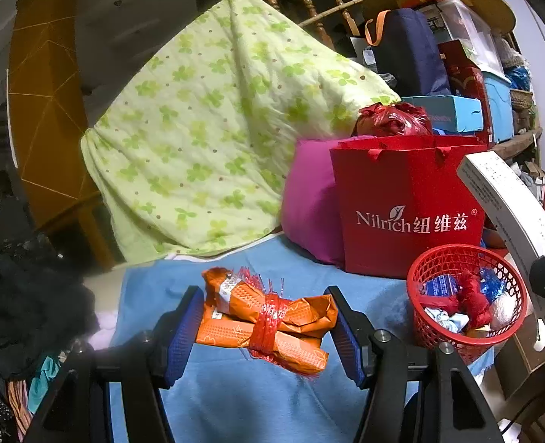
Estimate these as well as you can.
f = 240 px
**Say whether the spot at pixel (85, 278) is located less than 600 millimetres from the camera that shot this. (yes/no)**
No

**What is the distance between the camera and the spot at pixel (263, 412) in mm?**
296

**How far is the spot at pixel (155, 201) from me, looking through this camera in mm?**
1009

